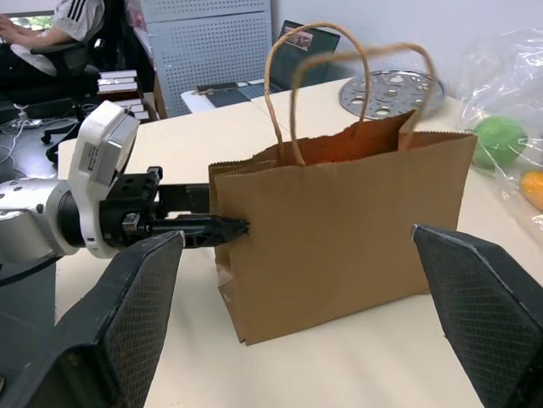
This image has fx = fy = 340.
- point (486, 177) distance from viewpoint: 47.3 cm.
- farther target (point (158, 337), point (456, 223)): Point (456, 223).
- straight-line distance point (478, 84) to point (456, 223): 34.5 cm.
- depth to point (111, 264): 7.5 cm.
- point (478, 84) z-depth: 51.9 cm.
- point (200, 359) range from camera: 28.7 cm.
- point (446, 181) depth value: 27.1 cm.
